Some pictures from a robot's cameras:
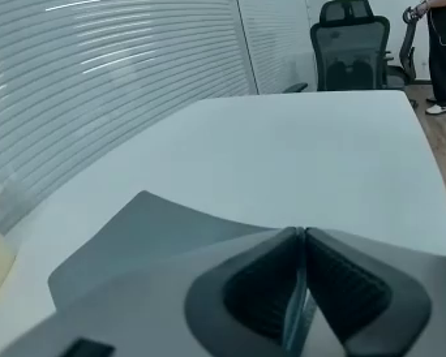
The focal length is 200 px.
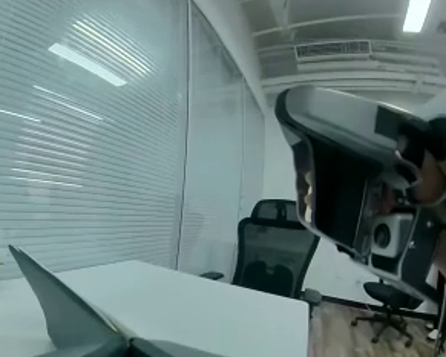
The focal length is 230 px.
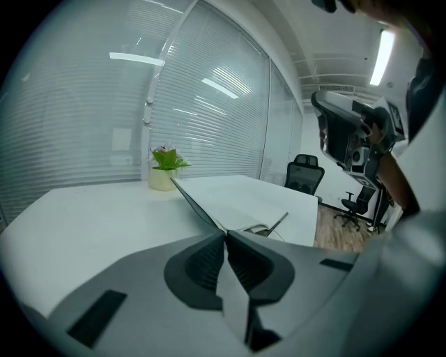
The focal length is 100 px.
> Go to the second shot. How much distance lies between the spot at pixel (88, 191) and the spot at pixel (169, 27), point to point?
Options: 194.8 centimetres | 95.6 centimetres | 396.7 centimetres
95.6 centimetres
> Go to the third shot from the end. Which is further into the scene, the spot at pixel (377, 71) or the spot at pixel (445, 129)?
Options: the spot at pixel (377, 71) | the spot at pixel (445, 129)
the spot at pixel (445, 129)
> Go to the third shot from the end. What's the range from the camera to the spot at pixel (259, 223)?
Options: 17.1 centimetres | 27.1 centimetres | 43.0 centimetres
17.1 centimetres
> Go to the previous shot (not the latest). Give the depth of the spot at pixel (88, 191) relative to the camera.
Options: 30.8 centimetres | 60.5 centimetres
60.5 centimetres
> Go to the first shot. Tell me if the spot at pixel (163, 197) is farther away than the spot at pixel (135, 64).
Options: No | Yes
No
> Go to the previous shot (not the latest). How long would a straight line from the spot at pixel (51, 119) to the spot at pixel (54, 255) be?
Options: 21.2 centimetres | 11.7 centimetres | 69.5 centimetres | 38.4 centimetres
38.4 centimetres
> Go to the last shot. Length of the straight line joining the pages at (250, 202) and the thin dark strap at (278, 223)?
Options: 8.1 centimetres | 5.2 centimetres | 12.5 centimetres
12.5 centimetres
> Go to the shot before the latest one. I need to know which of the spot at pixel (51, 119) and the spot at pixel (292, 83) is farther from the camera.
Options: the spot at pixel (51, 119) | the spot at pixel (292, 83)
the spot at pixel (292, 83)
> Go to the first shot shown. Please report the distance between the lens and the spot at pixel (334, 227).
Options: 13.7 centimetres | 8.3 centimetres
13.7 centimetres
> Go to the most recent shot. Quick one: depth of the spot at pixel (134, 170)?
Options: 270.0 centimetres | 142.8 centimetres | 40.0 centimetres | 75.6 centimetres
40.0 centimetres
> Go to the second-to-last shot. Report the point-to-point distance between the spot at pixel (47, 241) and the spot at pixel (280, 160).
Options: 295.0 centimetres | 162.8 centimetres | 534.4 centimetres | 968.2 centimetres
295.0 centimetres
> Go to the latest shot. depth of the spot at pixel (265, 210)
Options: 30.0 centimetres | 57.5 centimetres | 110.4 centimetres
30.0 centimetres
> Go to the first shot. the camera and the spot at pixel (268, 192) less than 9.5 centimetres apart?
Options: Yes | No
No
